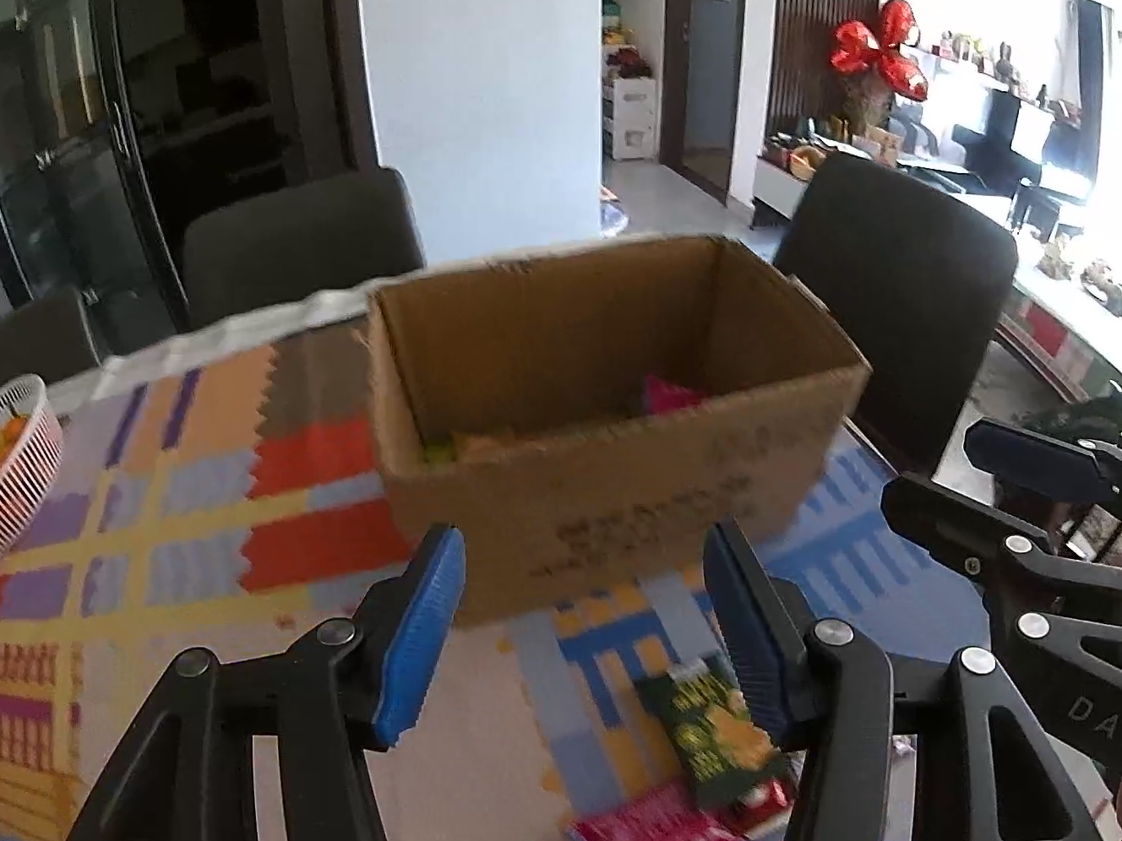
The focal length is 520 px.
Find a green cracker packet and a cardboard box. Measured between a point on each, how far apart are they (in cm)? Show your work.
Green cracker packet: pixel (695, 701), depth ≈ 23.3 cm
Cardboard box: pixel (545, 347), depth ≈ 34.1 cm
Offset across the image ≈ 20.9 cm
Depth offset = 34.1 - 23.3 = 10.8 cm
Distance = √(offset across the image² + depth offset²) = √(20.9² + 10.8²) = 23.5 cm
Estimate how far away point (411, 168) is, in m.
1.19
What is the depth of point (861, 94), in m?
1.99
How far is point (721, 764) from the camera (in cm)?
19.8
